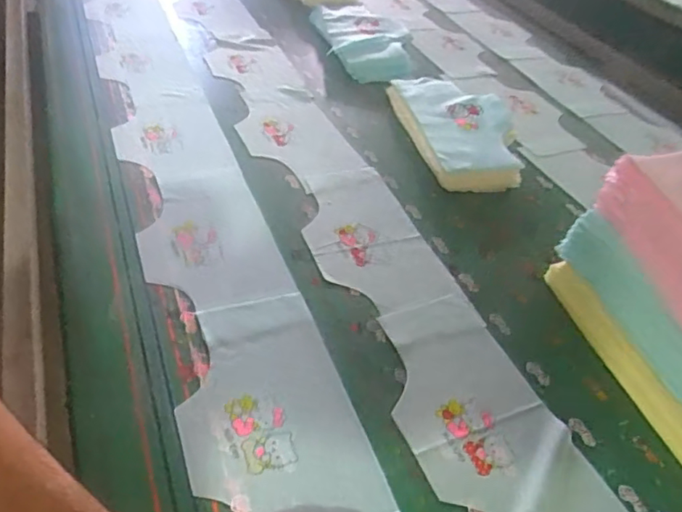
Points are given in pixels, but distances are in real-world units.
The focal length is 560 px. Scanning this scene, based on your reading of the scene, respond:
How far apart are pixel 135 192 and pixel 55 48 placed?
679 mm

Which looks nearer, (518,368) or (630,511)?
(630,511)

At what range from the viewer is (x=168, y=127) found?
3.080 ft

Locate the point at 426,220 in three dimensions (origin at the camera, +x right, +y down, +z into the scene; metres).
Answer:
(0.127, -0.053, 0.832)

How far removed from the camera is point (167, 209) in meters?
0.787

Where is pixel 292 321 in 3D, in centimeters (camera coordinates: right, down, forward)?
(-5.7, 7.8, 65.9)

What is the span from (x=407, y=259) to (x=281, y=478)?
1.151ft

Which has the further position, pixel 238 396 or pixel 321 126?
pixel 321 126

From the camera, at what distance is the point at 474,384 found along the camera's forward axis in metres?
0.623

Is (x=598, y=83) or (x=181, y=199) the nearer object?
(x=181, y=199)

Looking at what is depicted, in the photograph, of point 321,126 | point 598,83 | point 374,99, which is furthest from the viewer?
point 598,83

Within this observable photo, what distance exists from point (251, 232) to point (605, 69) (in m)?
1.308

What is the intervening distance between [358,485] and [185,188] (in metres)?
0.498

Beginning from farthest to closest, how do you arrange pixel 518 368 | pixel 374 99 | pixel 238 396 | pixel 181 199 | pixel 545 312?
pixel 374 99, pixel 181 199, pixel 545 312, pixel 518 368, pixel 238 396

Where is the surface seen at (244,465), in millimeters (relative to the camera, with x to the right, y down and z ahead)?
(-91, 196, 522)

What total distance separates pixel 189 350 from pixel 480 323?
351 mm

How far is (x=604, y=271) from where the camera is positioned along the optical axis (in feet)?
2.215

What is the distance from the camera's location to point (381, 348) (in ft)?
2.117

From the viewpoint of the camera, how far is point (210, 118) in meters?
0.996

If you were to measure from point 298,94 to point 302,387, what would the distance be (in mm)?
699

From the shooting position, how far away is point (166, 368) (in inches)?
23.38

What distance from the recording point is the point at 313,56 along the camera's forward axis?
1.259m

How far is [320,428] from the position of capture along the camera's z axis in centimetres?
55.6
